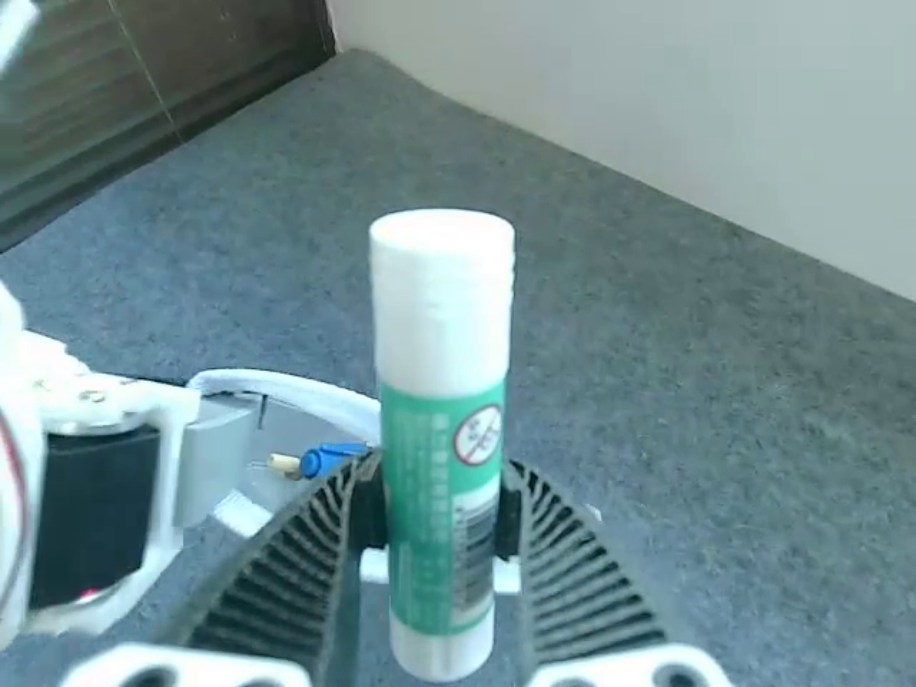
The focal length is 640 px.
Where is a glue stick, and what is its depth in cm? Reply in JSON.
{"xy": [444, 264], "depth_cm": 9.5}
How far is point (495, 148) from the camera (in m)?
0.583
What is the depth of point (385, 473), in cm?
11.7
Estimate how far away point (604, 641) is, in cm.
8.3
